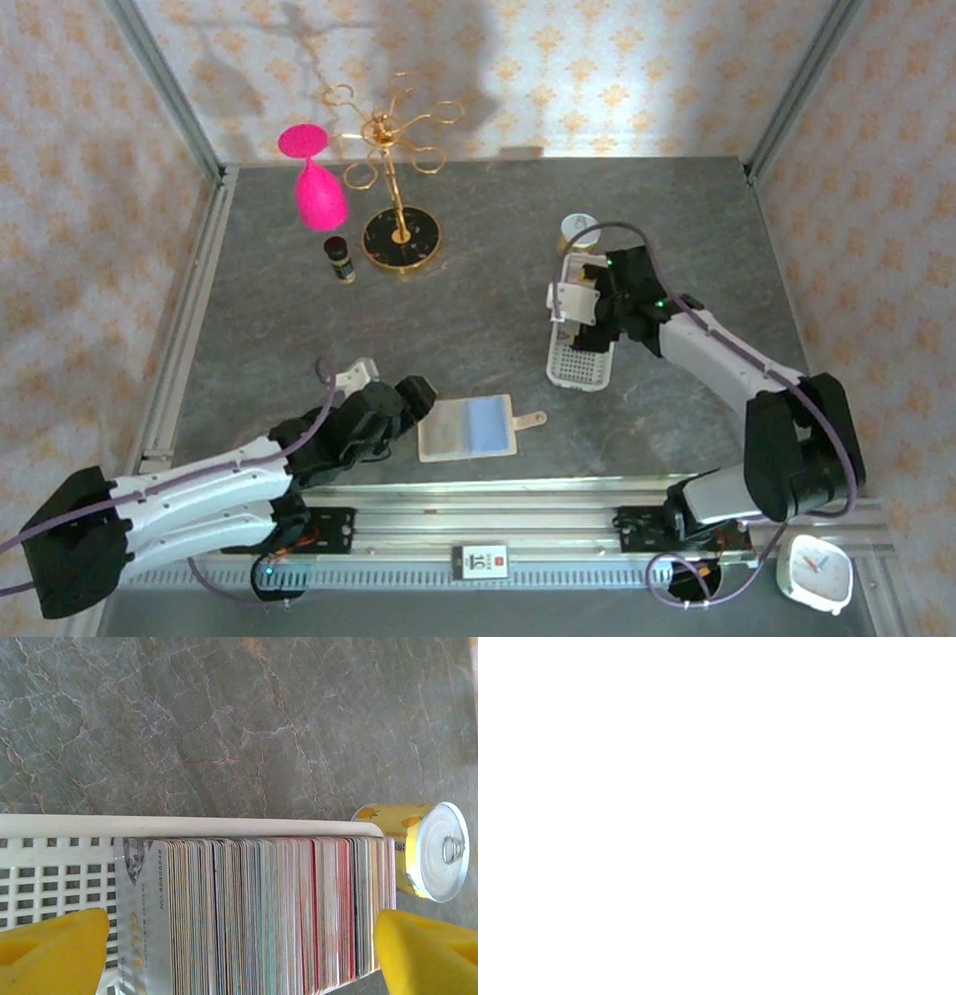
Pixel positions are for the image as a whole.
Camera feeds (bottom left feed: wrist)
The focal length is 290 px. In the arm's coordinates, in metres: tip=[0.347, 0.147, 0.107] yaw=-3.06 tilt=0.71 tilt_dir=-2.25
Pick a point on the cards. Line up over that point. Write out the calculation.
Cards: at (261, 914)
Spot straight below the gripper: (201, 899)
Gap right in the image ≈ 0.031 m
Gap up in the image ≈ -0.011 m
Image right, in the arm's axes = (cos(yaw), sin(yaw)) = (cos(-3.06), sin(-3.06)) = (-0.997, -0.082)
Image up, in the arm's axes = (-sin(yaw), cos(yaw)) = (0.082, -0.997)
Move = gap right * image right + gap up * image up = 0.031 * (-0.997, -0.082) + (-0.011) * (0.082, -0.997) = (-0.032, 0.008) m
Target = tip + move = (0.347, 0.147) + (-0.032, 0.008) = (0.315, 0.155) m
Length of the move = sqrt((-0.032)^2 + 0.008^2) = 0.033 m
Already lined up (within 0.02 m)? 0.033 >= 0.02, so no
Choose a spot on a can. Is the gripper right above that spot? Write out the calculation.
Can: at (418, 849)
Spot straight below the gripper: (201, 899)
Gap right in the image ≈ 0.160 m
Gap up in the image ≈ 0.014 m
Image right, in the arm's axes = (cos(yaw), sin(yaw)) = (cos(-3.06), sin(-3.06)) = (-0.997, -0.082)
Image up, in the arm's axes = (-sin(yaw), cos(yaw)) = (0.082, -0.997)
Move = gap right * image right + gap up * image up = 0.160 * (-0.997, -0.082) + 0.014 * (0.082, -0.997) = (-0.158, -0.027) m
Target = tip + move = (0.347, 0.147) + (-0.158, -0.027) = (0.189, 0.120) m
Length of the move = sqrt((-0.158)^2 + (-0.027)^2) = 0.160 m
Lined up (within 0.02 m)? 0.160 >= 0.02, so no
